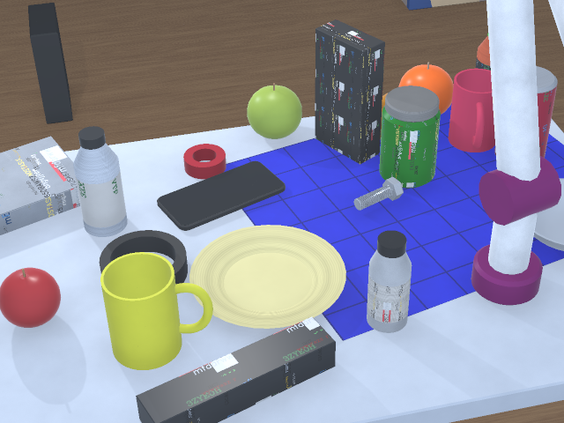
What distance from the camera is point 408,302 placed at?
3.495ft

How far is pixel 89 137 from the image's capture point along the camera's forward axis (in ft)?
3.763

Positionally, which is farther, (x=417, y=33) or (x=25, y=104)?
(x=417, y=33)

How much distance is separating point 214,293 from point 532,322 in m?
0.352

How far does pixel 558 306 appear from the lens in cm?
110.2

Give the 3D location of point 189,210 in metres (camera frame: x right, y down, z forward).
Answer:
(-0.116, -0.002, 1.239)

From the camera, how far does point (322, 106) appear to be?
4.372 feet

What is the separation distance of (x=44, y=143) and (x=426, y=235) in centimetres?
52.4

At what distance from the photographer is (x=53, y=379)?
1.029 metres

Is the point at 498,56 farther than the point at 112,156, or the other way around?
the point at 112,156

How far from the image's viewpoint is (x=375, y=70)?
1.255 meters

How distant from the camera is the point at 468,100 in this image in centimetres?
129.9

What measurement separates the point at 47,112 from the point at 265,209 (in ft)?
5.480

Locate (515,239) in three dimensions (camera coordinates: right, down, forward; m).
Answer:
(0.251, 0.030, 1.062)

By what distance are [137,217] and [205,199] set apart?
8.8cm

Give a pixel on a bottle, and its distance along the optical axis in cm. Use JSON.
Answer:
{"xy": [99, 184], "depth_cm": 116.6}

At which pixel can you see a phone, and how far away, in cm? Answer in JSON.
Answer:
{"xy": [220, 195], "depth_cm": 126.3}

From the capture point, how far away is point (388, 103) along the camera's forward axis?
4.026ft

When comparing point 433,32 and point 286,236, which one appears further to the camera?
point 433,32
